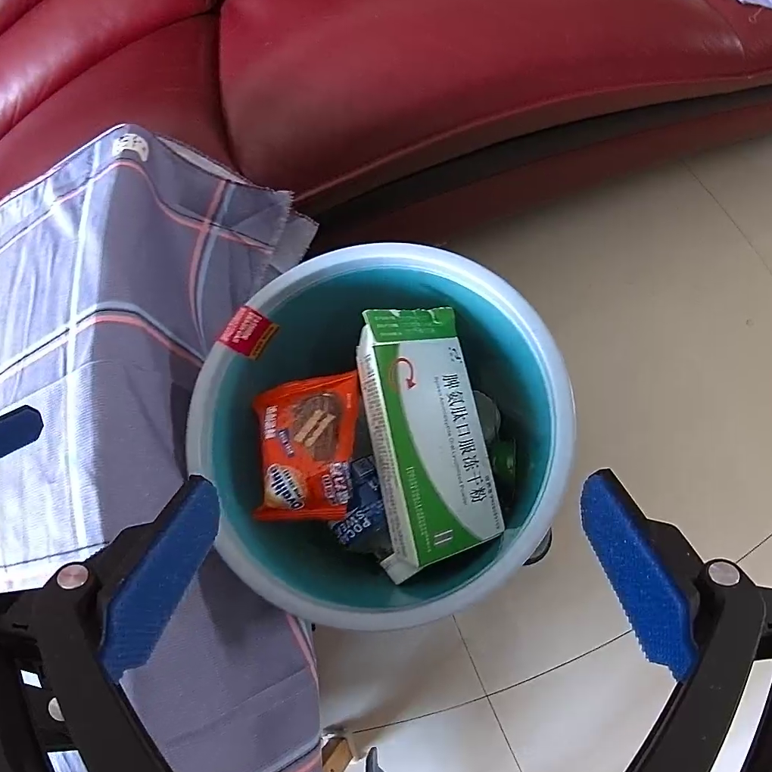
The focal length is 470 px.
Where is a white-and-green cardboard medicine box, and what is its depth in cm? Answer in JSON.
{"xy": [434, 445], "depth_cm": 28.6}
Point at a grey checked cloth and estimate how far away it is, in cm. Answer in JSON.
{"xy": [51, 310], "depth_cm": 27.2}
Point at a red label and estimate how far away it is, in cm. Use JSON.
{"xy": [247, 333], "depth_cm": 30.1}
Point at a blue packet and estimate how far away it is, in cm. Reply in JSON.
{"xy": [357, 515], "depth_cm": 29.3}
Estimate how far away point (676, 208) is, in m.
0.750
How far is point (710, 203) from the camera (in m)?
0.742
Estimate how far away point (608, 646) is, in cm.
50.9
